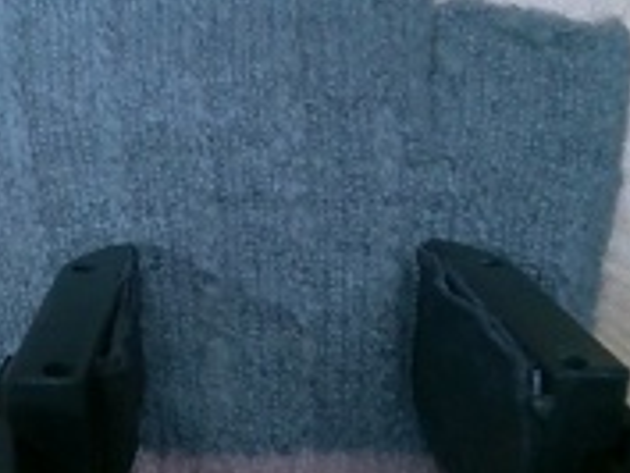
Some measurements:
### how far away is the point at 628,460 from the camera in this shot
7.0 centimeters

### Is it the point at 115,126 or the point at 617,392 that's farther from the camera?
The point at 115,126

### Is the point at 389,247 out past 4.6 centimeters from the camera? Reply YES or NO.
YES

